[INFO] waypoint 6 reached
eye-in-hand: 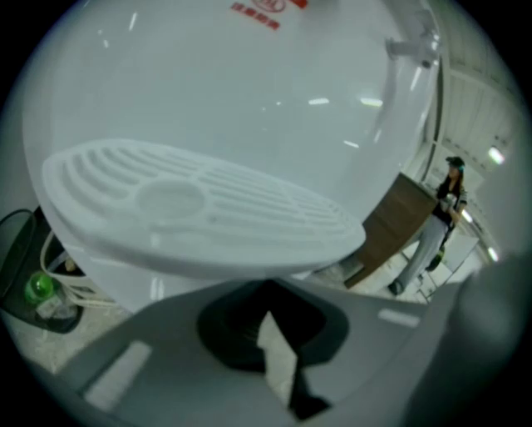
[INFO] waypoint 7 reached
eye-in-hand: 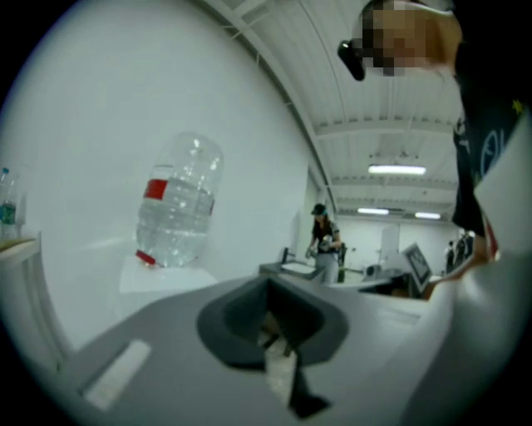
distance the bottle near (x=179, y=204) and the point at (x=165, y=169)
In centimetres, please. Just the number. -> 11.3
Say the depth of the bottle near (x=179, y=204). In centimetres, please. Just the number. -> 31.6
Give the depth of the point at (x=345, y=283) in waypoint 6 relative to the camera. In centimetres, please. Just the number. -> 70.6
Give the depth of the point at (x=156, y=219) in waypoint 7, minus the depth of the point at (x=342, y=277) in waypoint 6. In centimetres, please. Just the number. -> -46.6
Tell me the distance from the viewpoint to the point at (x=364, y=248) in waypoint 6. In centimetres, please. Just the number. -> 62.7
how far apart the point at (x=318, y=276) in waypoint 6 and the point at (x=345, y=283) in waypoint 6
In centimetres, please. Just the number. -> 24.9
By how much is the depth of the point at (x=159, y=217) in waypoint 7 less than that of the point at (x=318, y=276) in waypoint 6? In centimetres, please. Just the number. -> 39.4
